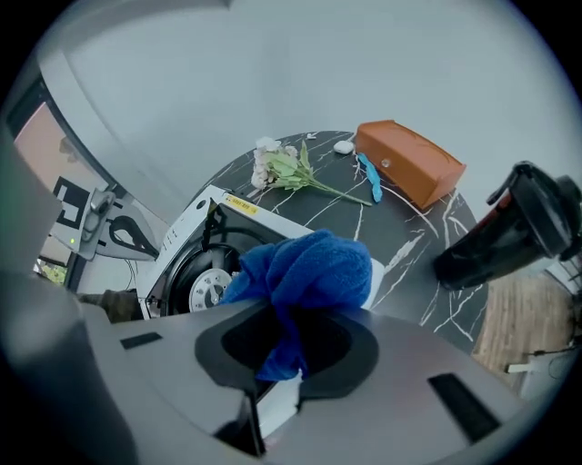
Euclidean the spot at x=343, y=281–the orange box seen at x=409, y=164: 0.280 m
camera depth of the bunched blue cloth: 0.084 m
